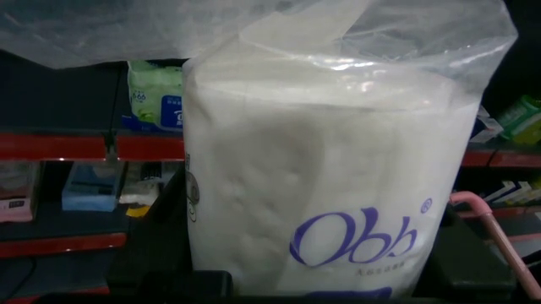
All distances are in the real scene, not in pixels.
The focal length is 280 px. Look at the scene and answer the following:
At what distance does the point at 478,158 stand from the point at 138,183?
0.859 metres

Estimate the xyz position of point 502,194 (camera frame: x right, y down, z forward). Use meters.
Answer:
(0.843, 0.148, 1.003)

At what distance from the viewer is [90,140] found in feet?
1.237

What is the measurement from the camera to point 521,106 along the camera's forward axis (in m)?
0.675

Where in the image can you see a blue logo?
(344, 247)

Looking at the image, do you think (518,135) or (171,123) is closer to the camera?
(171,123)

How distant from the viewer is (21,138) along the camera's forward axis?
1.148 ft

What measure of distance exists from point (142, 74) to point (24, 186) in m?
0.557

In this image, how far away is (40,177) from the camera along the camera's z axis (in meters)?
0.676

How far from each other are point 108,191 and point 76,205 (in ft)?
0.254

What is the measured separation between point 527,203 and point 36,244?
1.616 m

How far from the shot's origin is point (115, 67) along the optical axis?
453 millimetres

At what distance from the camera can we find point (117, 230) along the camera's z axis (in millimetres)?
690

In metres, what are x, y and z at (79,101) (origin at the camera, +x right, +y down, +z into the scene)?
(-0.274, -0.075, 0.396)

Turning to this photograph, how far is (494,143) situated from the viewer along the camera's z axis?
702 mm

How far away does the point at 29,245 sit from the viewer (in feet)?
2.062

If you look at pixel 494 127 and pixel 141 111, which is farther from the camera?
pixel 494 127
